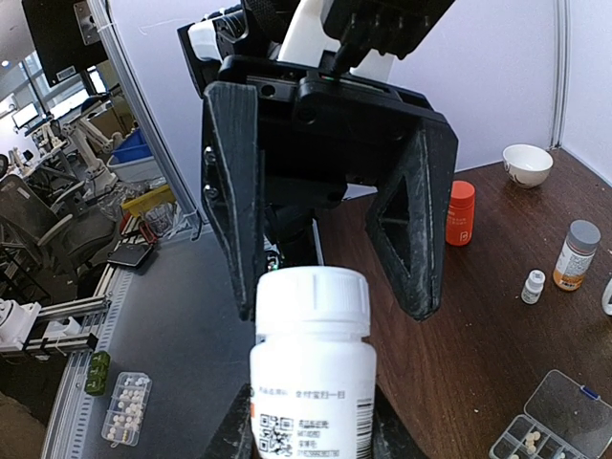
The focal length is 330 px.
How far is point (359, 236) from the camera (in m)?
0.626
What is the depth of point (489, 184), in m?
0.649
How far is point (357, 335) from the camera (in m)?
0.072
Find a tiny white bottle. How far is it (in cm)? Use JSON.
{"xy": [534, 284], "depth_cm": 38.8}
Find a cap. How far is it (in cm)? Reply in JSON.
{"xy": [307, 298], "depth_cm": 7.1}
